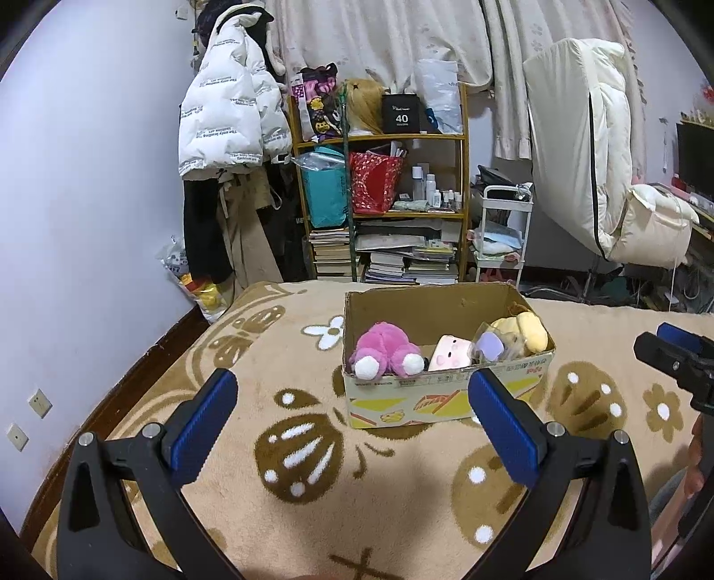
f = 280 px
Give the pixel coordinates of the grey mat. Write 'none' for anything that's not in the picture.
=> none
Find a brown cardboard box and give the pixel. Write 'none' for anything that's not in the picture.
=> <446, 396>
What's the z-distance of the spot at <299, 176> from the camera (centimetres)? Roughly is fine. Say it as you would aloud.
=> one hundred two centimetres
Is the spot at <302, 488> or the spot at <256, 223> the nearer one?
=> the spot at <302, 488>
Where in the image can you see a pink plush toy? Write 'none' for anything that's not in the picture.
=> <385, 350>
